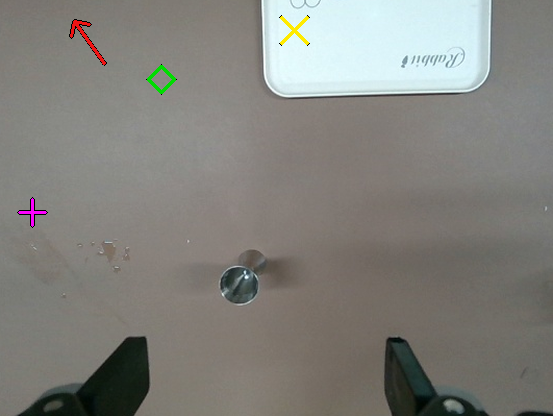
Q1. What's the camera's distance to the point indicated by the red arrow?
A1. 0.57 metres

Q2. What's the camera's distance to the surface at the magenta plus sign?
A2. 0.61 metres

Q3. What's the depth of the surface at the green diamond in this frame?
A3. 0.57 metres

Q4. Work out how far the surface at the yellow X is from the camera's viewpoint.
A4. 0.55 metres

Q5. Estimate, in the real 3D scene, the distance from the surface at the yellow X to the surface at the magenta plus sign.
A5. 0.46 metres

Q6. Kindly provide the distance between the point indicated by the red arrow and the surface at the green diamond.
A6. 0.15 metres

